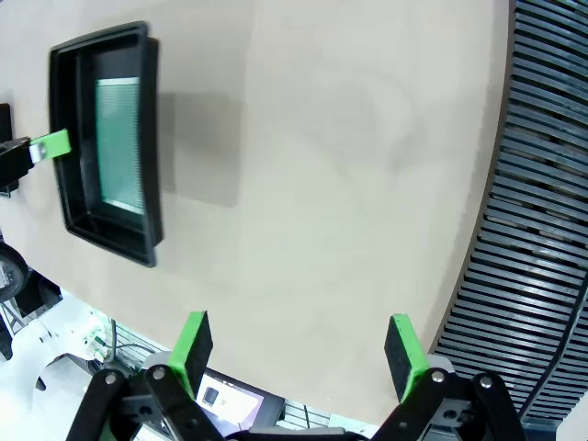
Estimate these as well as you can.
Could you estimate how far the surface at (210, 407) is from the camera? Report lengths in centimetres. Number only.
56.7
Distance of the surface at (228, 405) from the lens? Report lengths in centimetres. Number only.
56.8
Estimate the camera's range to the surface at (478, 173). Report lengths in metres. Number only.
0.206
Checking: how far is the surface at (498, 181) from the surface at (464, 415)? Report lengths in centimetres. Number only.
15.6
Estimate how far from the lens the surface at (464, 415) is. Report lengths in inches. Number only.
3.3
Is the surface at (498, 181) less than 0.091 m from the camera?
no
